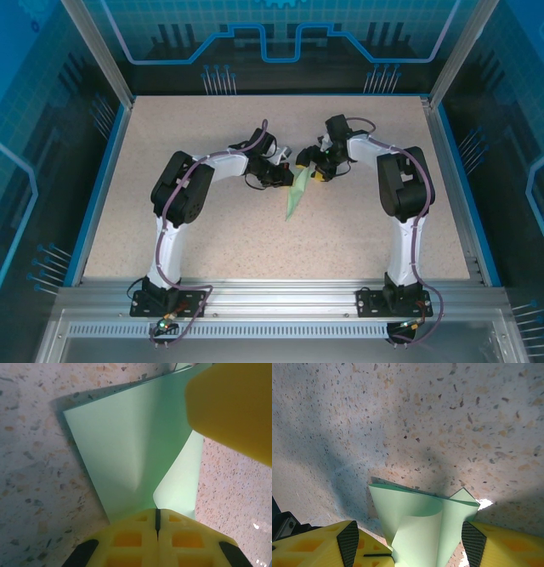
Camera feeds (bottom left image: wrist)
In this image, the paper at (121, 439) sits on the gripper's left.
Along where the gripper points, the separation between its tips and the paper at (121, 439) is 1.2 cm.
